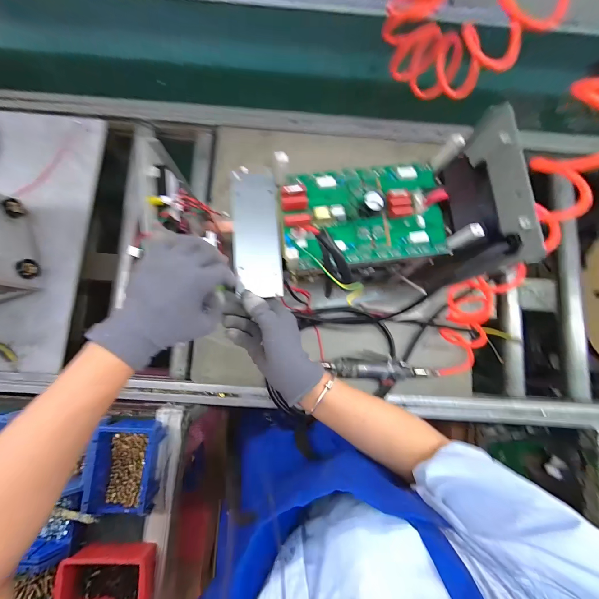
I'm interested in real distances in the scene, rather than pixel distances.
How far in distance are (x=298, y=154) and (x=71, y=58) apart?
655 millimetres

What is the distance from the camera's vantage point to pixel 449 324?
0.582 metres

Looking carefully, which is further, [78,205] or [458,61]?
[78,205]

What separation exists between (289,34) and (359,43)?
0.219m

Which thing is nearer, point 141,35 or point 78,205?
point 78,205

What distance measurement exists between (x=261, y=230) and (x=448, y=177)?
0.269 metres

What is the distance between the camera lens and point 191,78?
0.894 meters

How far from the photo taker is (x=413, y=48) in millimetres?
421

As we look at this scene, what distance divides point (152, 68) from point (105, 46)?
113 mm

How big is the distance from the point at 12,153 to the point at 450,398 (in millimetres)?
1112

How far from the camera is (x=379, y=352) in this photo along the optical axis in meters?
0.603

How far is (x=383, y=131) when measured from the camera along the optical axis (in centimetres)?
70.9

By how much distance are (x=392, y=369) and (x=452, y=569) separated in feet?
1.296

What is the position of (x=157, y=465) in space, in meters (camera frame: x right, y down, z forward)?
(-0.274, 0.320, 0.544)

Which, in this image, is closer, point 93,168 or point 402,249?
point 402,249

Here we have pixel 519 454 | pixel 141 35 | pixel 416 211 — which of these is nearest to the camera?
pixel 416 211

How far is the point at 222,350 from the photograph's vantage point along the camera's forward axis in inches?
24.41

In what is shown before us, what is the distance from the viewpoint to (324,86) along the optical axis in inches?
37.02

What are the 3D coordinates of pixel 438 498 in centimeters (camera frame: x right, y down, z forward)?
(13.0, 18.6, 26.4)

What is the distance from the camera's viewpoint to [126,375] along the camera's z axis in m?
0.262

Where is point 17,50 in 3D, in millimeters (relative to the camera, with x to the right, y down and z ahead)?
(-686, -605, 686)

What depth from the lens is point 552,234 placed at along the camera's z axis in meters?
0.382

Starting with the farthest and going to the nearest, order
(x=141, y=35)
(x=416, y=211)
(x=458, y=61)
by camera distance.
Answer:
1. (x=141, y=35)
2. (x=458, y=61)
3. (x=416, y=211)
